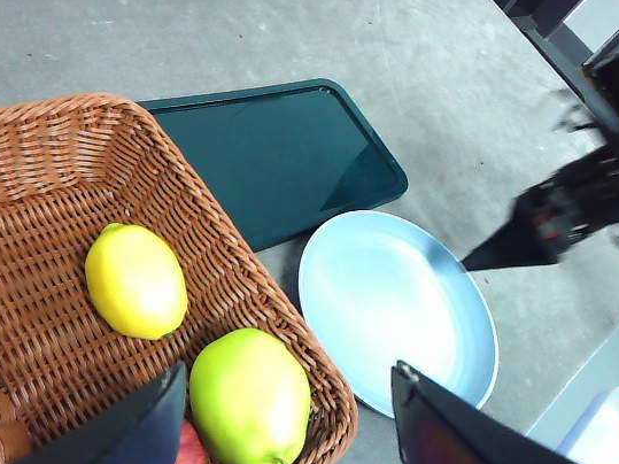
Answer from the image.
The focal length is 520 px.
Which gripper side, right or left, should face the lemon for a sideways push, as the camera sees it?
Left

Would the test x > width / 2 evaluate to true for the lemon?
No

In a y-up frame laid over the photo, is the y component of the offset vector from the green pear-like fruit near (249, 400) toward the lemon negative or positive?
Positive

